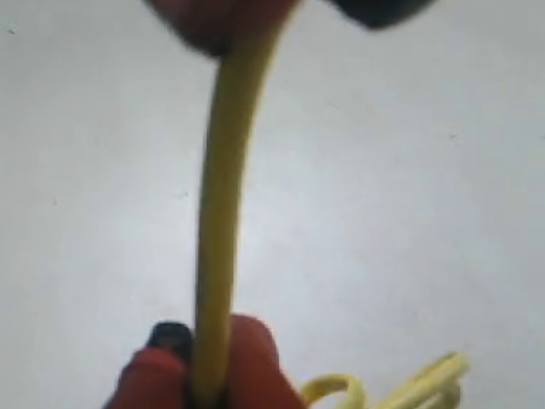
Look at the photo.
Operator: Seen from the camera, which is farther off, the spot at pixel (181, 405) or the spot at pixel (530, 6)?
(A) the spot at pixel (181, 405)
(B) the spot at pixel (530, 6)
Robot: (B)
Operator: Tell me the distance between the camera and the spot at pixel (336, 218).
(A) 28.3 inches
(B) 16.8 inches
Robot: (B)
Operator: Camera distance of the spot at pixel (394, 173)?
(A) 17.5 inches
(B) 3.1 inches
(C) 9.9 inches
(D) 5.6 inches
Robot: (A)
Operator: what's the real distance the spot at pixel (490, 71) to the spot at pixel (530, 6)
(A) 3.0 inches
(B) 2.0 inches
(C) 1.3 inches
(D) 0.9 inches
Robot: (A)
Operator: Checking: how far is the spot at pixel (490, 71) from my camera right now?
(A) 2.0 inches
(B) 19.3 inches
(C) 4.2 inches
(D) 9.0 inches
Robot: (B)
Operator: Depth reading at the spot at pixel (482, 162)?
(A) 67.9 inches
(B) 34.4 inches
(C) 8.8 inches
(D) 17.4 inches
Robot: (D)
